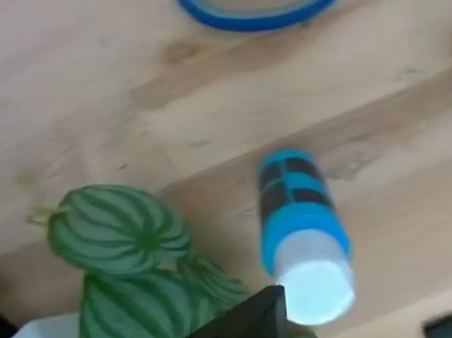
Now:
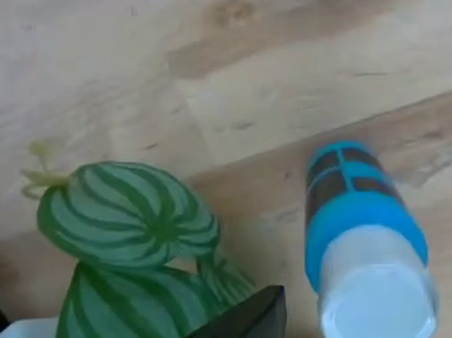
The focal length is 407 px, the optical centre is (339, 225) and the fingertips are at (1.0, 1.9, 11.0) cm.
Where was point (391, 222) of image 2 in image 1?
[321, 225]
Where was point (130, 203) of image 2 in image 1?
[119, 222]
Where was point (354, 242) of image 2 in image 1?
[296, 243]
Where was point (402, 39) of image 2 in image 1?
[326, 65]
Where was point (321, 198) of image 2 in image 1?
[269, 206]
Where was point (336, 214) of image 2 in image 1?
[282, 220]
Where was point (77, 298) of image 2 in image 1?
[90, 301]
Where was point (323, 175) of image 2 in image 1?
[270, 186]
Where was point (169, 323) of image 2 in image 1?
[162, 311]
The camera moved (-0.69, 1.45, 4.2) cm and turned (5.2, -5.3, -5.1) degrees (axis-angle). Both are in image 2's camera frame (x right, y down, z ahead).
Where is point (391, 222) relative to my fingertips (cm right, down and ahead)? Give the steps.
Match in image 1: (321, 225)
Lens distortion: small
With the camera's turn undone = (321, 225) rotated by (-5.2, 5.3, 5.1) degrees = (357, 262)
Parallax in y = 262 − 222 = 40 px
Pixels from centre = 262 − 225 = 37 px
Depth = (focal length × move down − pixels from centre × move ahead) ÷ parallax = (407 × 1.45 − 37 × 4.2) ÷ 40 = (590.15 − 155.4) ÷ 40 = 434.75 ÷ 40 = 10.9 cm
Right of the camera = (x − centre x) × depth ÷ focal length = (391 − 339) × 10.9 ÷ 407 = 1.4 cm
Down from the camera = (y − centre y) × depth ÷ focal length = (222 − 225) × 10.9 ÷ 407 = -0.1 cm
Offset = (right, down, depth) − fingertips = (1.4, -0.1, 10.9) − (1.0, 1.9, 11.0) = (0.4, -2.0, -0.1) cm
Between the fingers? no
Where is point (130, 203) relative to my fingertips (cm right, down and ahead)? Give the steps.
Match in image 1: (119, 222)
Lens distortion: small
With the camera's turn undone = (119, 222) rotated by (-5.2, 5.3, 5.1) degrees = (165, 241)
Parallax in y = 241 − 203 = 38 px
Pixels from centre = 241 − 225 = 16 px
Depth = (focal length × move down − pixels from centre × move ahead) ÷ parallax = (407 × 1.45 − 16 × 4.2) ÷ 38 = (590.15 − 67.2) ÷ 38 = 522.95 ÷ 38 = 13.8 cm
Right of the camera = (x − centre x) × depth ÷ focal length = (130 − 339) × 13.8 ÷ 407 = -7.1 cm
Down from the camera = (y − centre y) × depth ÷ focal length = (203 − 225) × 13.8 ÷ 407 = -0.7 cm
Offset = (right, down, depth) − fingertips = (-7.1, -0.7, 13.8) − (1.0, 1.9, 11.0) = (-8.1, -2.6, 2.8) cm
Between the fingers? no
